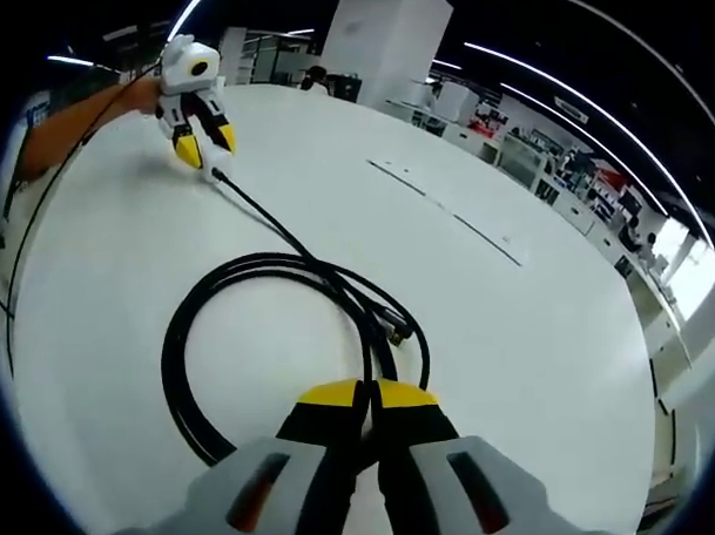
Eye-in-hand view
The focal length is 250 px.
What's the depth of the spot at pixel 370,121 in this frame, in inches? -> 28.8 in
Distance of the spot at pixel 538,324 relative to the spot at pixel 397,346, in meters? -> 0.175 m
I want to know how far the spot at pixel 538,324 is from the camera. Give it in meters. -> 0.213 m
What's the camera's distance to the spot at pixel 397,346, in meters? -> 0.166 m
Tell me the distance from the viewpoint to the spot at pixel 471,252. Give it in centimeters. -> 27.3 cm
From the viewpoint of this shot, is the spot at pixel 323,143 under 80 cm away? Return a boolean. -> True
